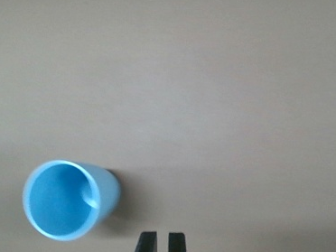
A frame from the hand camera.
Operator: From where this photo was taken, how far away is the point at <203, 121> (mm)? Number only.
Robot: 444
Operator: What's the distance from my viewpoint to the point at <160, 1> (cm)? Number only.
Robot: 46.6
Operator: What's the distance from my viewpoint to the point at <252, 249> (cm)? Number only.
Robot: 42.2
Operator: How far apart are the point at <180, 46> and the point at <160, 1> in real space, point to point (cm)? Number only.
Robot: 6.8
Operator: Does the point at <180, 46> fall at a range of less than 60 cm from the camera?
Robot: Yes
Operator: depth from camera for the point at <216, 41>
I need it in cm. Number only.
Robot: 44.8
